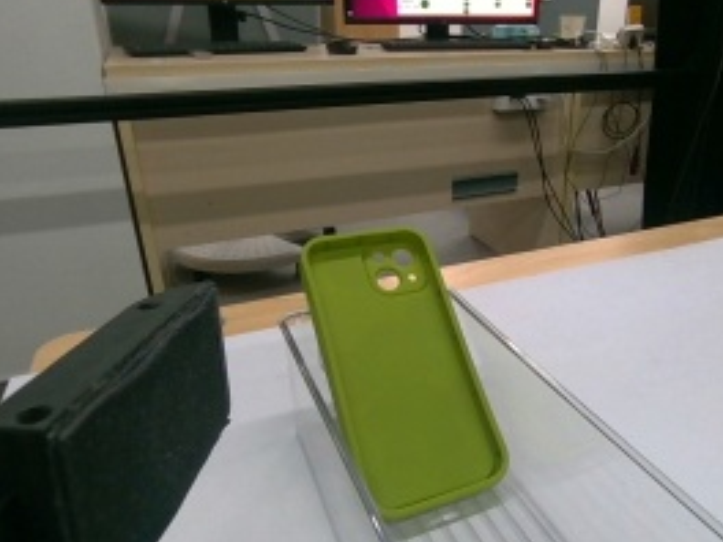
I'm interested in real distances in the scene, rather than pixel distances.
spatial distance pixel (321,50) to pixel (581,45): 0.77 metres.
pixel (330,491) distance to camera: 0.29 metres.
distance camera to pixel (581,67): 1.55 metres.
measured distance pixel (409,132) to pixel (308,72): 0.31 metres.
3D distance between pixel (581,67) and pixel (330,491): 1.56 metres.
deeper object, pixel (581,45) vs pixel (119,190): Pixel (581,45).
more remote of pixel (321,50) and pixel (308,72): Pixel (321,50).
